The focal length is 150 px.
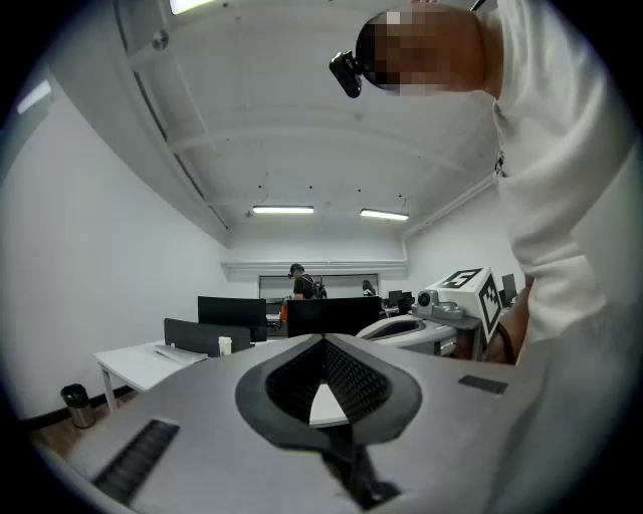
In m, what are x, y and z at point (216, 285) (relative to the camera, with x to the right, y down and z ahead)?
(-2.546, 0.659, 3.189)

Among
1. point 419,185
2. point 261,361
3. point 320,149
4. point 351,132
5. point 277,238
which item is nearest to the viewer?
point 261,361

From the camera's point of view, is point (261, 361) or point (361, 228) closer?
point (261, 361)

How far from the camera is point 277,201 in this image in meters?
3.404

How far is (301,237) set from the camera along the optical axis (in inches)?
164.58

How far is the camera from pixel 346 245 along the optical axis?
422.5cm

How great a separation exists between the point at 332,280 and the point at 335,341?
440.1 cm

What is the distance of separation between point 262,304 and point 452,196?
161.36 inches

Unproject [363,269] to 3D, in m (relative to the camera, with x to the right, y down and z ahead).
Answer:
(1.138, 0.319, 4.172)

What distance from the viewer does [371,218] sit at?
13.393 feet

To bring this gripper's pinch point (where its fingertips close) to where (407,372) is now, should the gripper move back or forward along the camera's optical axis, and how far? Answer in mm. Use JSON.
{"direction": "back", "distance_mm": 64}

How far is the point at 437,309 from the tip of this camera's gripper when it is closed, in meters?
0.149

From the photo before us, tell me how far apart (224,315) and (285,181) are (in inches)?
107.35

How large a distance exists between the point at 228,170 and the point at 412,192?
13.130ft

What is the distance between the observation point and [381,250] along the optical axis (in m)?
4.265

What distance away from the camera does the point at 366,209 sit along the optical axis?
300.1 cm

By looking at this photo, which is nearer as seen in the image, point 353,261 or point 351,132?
point 351,132

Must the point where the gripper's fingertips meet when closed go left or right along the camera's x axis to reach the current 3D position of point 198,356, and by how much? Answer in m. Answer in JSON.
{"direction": "left", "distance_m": 0.862}

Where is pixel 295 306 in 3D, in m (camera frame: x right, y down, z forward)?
(-0.166, 0.302, 0.910)

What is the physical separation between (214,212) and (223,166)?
1432 mm

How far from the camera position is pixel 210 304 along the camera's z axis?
1.110m

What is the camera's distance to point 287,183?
293.9cm

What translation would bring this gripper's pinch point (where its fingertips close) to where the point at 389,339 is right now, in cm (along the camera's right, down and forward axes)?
(5.5, 2.4, 1.8)

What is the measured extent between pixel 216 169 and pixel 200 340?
2987 millimetres

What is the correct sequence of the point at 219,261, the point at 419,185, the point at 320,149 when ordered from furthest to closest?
1. the point at 219,261
2. the point at 419,185
3. the point at 320,149

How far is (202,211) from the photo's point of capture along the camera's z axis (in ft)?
9.097

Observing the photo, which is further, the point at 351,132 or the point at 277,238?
the point at 277,238
